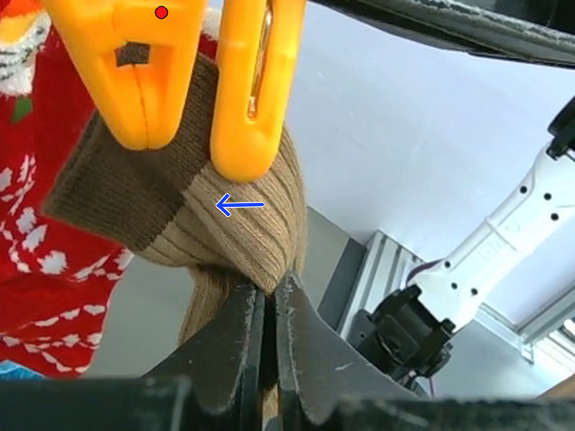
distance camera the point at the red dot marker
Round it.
About 10 cm.
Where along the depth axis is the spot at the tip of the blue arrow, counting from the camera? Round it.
About 12 cm.
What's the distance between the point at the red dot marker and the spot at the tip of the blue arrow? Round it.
About 4 cm.
